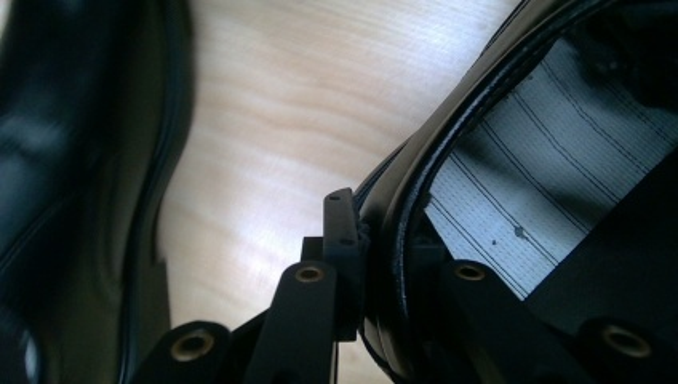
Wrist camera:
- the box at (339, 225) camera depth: can't see any box
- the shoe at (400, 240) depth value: 73mm
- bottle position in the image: no bottle visible
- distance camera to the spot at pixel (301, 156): 203mm
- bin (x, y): no bin in view
